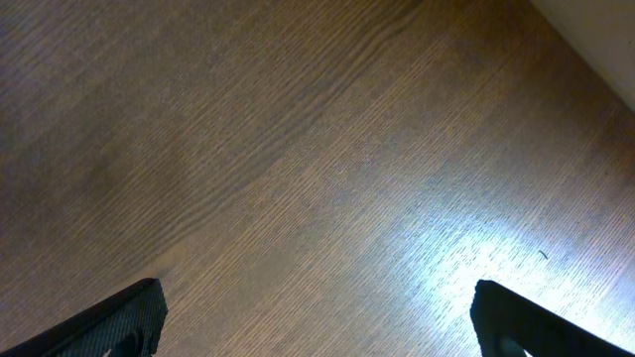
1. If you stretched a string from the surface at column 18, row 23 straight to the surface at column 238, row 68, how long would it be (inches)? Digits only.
6.3
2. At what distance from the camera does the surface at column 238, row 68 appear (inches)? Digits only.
9.8
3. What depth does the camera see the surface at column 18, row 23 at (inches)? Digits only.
9.2
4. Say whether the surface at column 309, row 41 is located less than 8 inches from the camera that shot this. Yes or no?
No.
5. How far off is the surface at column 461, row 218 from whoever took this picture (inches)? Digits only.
10.4
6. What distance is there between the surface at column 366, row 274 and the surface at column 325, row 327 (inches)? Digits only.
2.0
